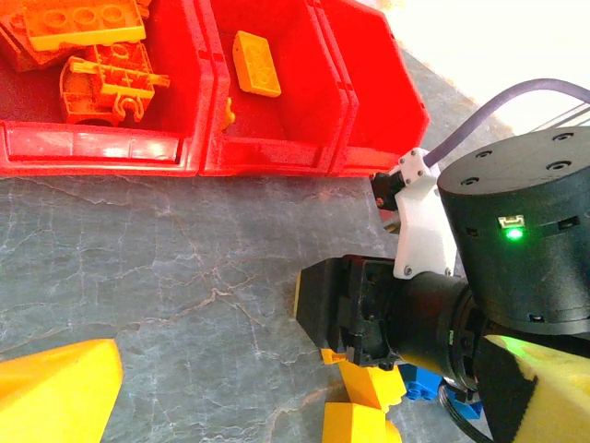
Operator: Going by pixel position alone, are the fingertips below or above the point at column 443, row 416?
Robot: Above
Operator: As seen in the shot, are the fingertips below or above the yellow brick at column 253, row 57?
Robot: Below
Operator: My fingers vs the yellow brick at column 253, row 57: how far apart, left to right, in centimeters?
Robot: Left: 4.0 centimeters
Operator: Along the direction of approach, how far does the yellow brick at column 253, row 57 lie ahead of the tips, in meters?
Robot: 0.295 meters
